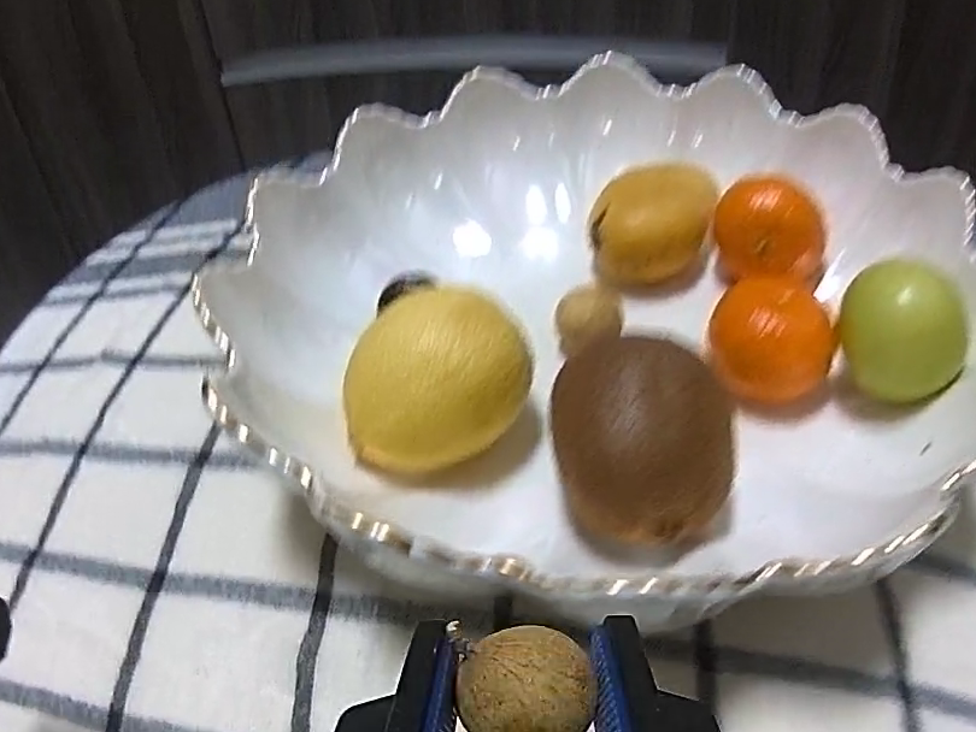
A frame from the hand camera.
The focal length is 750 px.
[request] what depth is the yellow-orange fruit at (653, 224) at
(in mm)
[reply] The yellow-orange fruit at (653, 224) sits about 281 mm away.
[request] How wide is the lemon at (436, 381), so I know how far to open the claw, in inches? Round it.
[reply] It's about 2 in across.
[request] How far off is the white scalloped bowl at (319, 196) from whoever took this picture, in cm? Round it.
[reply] That's 29 cm.
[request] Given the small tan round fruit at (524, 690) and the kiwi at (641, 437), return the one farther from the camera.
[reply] The farther one is the kiwi.
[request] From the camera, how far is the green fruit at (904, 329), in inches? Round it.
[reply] About 8 in from the camera.
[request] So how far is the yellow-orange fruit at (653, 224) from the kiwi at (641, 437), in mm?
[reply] Roughly 122 mm in a straight line.
